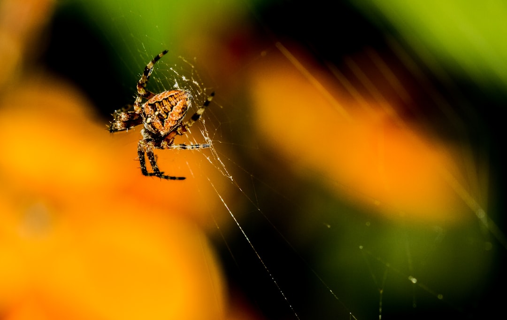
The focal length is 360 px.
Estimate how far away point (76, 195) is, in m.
0.074
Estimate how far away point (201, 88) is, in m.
0.074
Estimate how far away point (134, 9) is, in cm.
6.5
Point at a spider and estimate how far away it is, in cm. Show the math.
Position in the image: (158, 120)
Opposite edges: (156, 176), (160, 52)
Span in pixels = sqrt((160 - 156)^2 + (176 - 52)^2) = 124 px
True span ≈ 2.5 cm
Depth = focal length * true span / span in pixels = 360 * 2.5 / 124 = 7.3 cm
